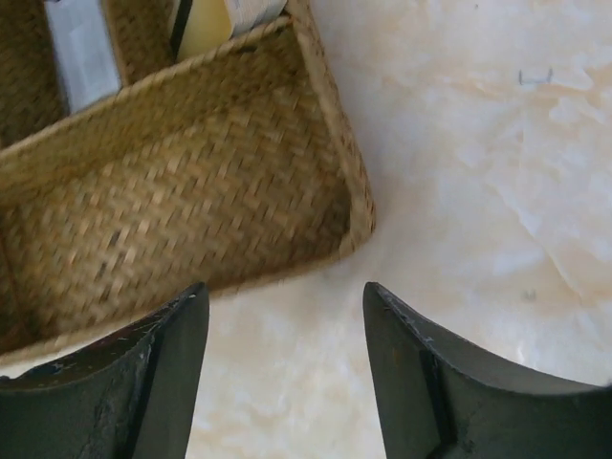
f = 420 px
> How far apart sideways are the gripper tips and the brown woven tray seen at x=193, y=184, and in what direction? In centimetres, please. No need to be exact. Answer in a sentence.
The lateral shift required before the jaws line up with the brown woven tray is 6 centimetres left.
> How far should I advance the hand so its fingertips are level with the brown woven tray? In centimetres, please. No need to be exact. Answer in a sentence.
Looking down the gripper's axis, the fingertips are behind the brown woven tray by 10 centimetres.
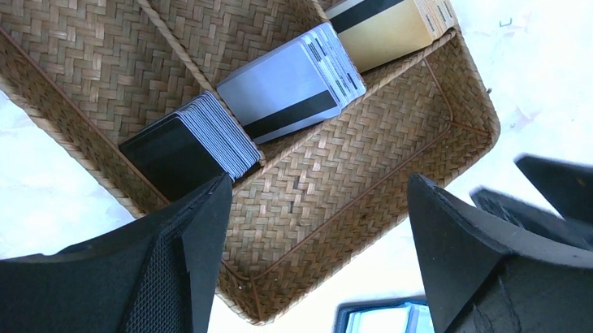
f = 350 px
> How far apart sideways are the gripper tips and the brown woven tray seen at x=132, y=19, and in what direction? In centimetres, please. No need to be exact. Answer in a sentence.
The lateral shift required before the jaws line up with the brown woven tray is 13 centimetres left.
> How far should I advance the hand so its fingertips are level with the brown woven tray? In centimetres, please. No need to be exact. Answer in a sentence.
Looking down the gripper's axis, the fingertips are behind the brown woven tray by 14 centimetres.
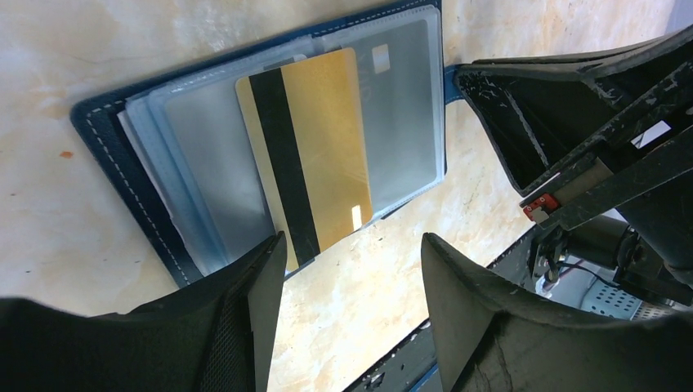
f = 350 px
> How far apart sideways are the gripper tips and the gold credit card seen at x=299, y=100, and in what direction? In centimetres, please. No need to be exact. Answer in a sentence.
The lateral shift required before the jaws line up with the gold credit card is 2 centimetres left.
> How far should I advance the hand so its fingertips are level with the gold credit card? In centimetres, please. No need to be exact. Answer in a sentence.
Looking down the gripper's axis, the fingertips are behind the gold credit card by 3 centimetres.
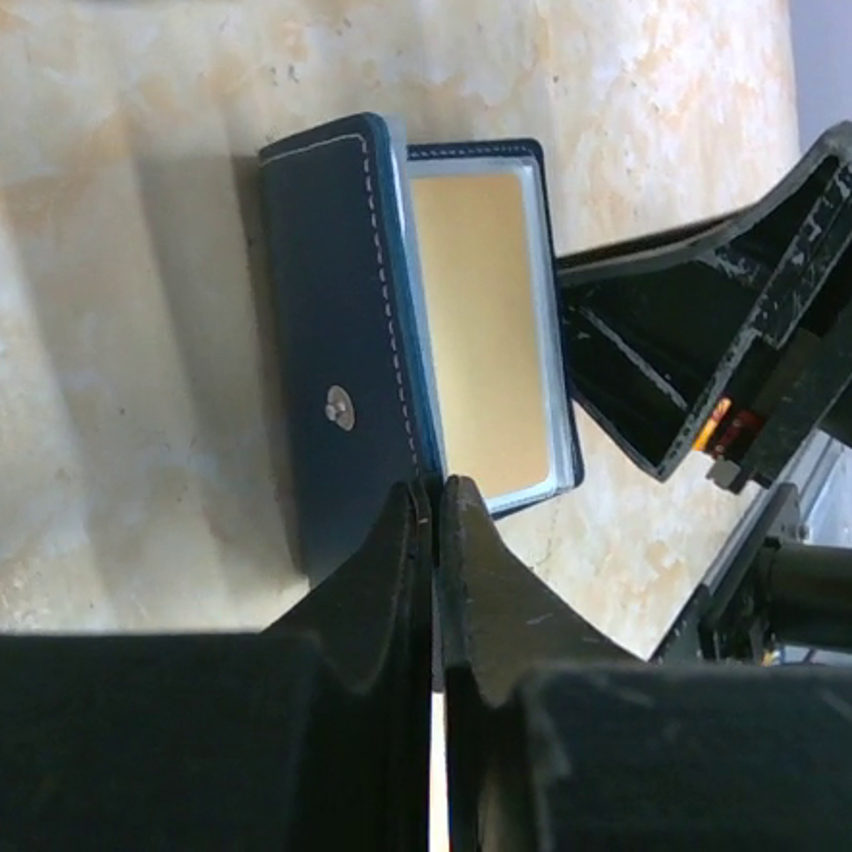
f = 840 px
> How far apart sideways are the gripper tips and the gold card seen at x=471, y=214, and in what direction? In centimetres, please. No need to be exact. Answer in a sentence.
The lateral shift required before the jaws line up with the gold card is 1 centimetre right.
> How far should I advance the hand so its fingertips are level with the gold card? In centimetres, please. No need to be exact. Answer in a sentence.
Looking down the gripper's axis, the fingertips are behind the gold card by 10 centimetres.
